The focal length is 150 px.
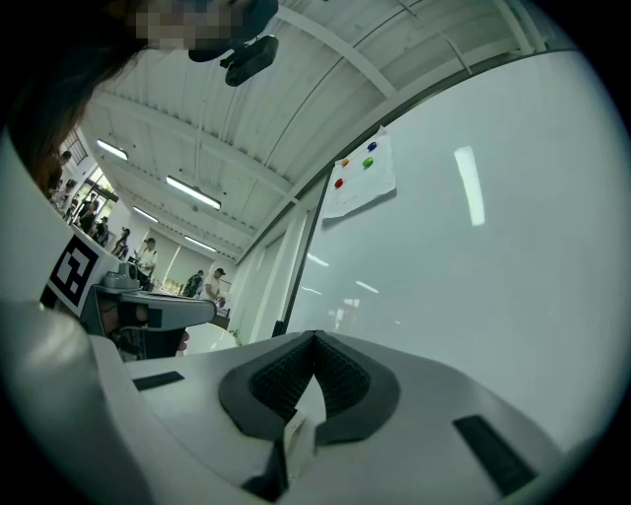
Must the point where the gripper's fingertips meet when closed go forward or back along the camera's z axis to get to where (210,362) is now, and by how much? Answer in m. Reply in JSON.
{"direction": "back", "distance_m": 0.048}

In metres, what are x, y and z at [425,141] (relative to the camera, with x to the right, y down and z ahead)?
(0.202, -0.213, 0.200)

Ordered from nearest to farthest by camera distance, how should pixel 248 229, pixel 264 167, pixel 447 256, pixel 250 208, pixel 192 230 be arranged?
pixel 447 256
pixel 264 167
pixel 250 208
pixel 248 229
pixel 192 230

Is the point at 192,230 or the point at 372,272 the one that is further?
the point at 192,230

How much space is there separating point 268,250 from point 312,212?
5.606 feet

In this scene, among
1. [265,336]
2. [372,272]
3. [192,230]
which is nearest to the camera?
[372,272]

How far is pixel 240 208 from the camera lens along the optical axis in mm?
2824

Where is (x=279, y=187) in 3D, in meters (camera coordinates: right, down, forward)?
(-0.517, -0.955, 1.952)

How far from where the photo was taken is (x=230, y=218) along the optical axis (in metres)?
3.164

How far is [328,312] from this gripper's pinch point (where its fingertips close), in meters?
0.124

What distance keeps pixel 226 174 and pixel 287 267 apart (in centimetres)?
188.6

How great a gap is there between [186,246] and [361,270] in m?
6.806

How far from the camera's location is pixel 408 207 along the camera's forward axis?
18.6cm

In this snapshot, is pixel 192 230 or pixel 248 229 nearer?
pixel 248 229

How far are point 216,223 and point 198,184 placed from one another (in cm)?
143.5

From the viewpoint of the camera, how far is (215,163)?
1.871 metres

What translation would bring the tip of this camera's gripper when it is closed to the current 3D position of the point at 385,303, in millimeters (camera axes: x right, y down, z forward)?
(86, 1, 51)

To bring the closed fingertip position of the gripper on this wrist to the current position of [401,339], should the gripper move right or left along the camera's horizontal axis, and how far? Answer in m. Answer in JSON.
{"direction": "right", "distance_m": 0.091}

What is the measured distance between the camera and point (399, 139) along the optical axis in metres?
0.266

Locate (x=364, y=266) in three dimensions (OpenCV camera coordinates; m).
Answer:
(0.069, 0.016, 0.209)

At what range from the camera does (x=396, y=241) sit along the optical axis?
0.182m

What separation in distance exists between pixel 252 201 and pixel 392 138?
275.4cm

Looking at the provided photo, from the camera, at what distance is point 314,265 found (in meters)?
0.318

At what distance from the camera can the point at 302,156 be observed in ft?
5.401

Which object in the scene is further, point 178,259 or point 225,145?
point 178,259

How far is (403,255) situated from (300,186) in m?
1.960

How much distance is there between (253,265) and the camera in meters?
3.364
